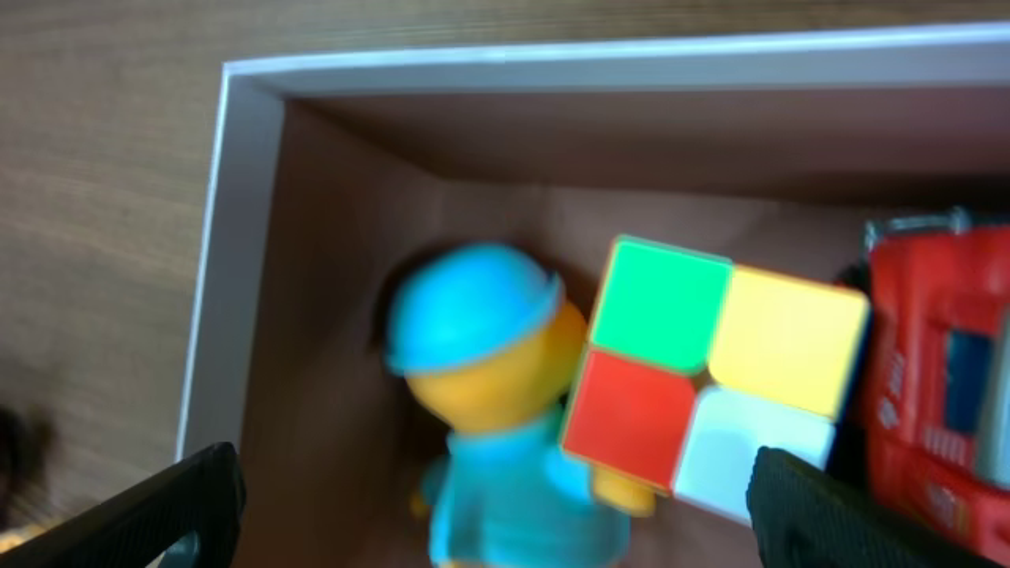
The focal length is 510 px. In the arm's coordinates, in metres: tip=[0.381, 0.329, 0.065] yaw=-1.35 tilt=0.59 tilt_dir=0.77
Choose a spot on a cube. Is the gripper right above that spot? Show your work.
Cube: at (710, 395)
Going straight down, the gripper lands at: (549, 427)
Offset right in the picture ≈ 0.038 m
Offset up in the picture ≈ 0.013 m
Picture right, in the arm's axes = (cos(yaw), sin(yaw)) = (cos(-1.35), sin(-1.35)) = (0.219, -0.976)
Picture up, in the arm's axes = (-sin(yaw), cos(yaw)) = (0.976, 0.219)
Move = offset right × picture right + offset up × picture up = 0.038 × (0.219, -0.976) + 0.013 × (0.976, 0.219) = (0.021, -0.034) m
New position = tip + move = (0.381, 0.329) + (0.021, -0.034) = (0.402, 0.295) m
Distance to move = √(0.021² + (-0.034)²) = 0.040 m
Lined up (within 0.02 m)? 0.040 ≥ 0.02, so no
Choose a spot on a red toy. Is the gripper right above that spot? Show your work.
Red toy: at (939, 426)
Going straight down, the gripper lands at: (549, 427)
Offset right in the picture ≈ 0.075 m
Offset up in the picture ≈ 0.010 m
Picture right, in the arm's axes = (cos(yaw), sin(yaw)) = (cos(-1.35), sin(-1.35)) = (0.219, -0.976)
Picture up, in the arm's axes = (-sin(yaw), cos(yaw)) = (0.976, 0.219)
Move = offset right × picture right + offset up × picture up = 0.075 × (0.219, -0.976) + 0.010 × (0.976, 0.219) = (0.026, -0.071) m
New position = tip + move = (0.381, 0.329) + (0.026, -0.071) = (0.407, 0.258) m
Distance to move = √(0.026² + (-0.071)²) = 0.076 m
Lined up (within 0.02 m)? 0.076 ≥ 0.02, so no
